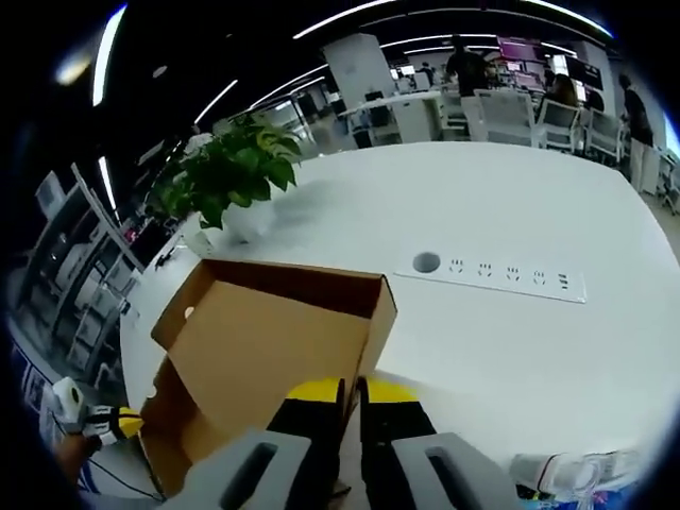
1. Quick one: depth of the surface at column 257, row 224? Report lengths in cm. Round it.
54
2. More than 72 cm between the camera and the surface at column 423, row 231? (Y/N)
N
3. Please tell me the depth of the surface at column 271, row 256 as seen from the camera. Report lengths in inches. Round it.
19
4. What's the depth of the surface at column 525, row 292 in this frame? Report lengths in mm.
226
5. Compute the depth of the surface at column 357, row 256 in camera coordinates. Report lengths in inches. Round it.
15
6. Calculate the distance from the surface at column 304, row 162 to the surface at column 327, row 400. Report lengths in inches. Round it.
44
